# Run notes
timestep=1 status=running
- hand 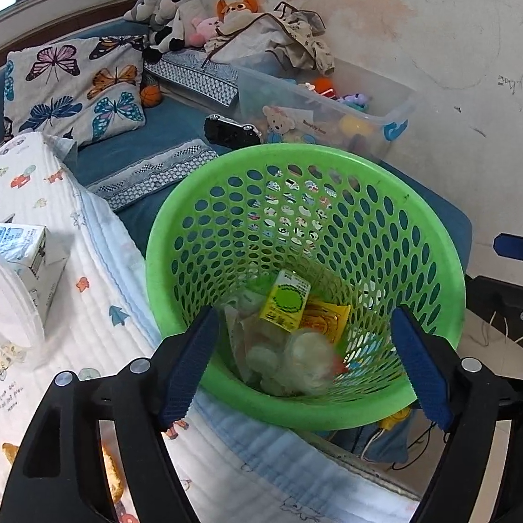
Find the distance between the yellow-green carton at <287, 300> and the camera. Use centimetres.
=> 38.7 centimeters.
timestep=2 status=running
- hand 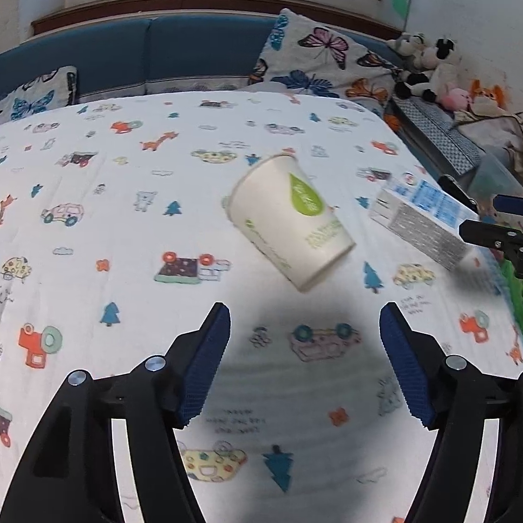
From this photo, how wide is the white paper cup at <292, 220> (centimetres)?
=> 6.0 centimeters.
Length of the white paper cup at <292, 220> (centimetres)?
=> 8.7 centimeters.
